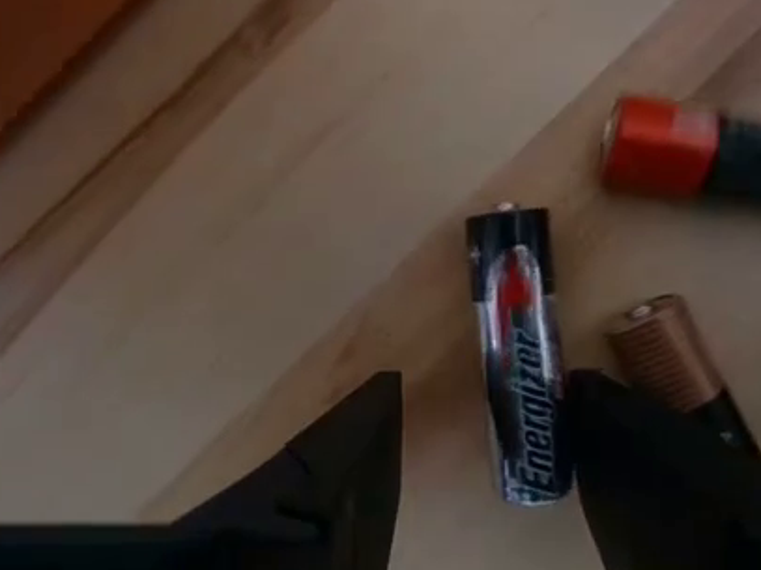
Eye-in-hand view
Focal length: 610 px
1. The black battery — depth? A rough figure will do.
Along the camera's viewing axis, the black battery is 10 cm out.
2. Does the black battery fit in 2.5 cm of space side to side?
Yep
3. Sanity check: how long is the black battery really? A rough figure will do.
The physical length of the black battery comes to roughly 5 cm.
